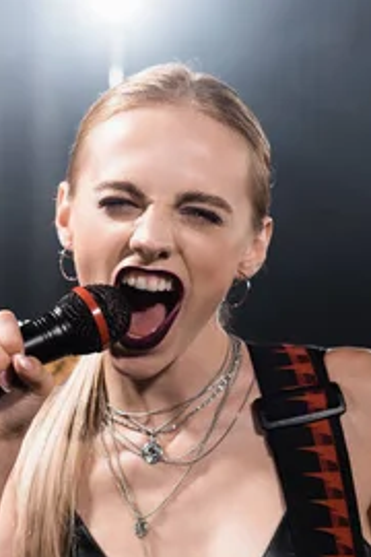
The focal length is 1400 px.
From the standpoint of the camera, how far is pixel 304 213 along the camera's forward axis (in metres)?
4.79

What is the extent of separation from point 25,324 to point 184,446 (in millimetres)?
535

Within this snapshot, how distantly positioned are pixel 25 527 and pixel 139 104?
1.94 ft

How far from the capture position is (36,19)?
428cm

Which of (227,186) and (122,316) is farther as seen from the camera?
(227,186)

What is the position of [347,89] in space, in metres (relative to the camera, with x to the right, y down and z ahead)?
(0.55, -0.64, 4.77)

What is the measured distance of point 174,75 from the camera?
196 centimetres

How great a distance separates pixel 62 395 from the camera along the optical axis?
2.07 metres

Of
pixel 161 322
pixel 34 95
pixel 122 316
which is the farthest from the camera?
pixel 34 95

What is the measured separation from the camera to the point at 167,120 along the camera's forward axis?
1889mm

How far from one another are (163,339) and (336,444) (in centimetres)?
27

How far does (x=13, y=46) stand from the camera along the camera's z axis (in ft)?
14.0

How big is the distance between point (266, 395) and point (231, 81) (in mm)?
2860

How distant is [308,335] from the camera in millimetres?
4773

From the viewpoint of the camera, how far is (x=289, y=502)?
1840 mm

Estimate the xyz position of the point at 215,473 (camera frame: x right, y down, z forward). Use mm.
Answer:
(41, 264, 1916)

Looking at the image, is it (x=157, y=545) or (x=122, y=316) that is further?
(x=157, y=545)

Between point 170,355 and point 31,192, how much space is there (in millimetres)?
2479

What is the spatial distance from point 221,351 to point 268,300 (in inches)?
109

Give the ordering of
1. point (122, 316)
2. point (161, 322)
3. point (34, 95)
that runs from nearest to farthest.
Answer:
point (122, 316) → point (161, 322) → point (34, 95)

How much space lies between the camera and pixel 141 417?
1.97 metres

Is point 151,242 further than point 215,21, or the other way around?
point 215,21

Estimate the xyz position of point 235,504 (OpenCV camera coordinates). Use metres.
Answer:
(0.07, 0.30, 1.89)
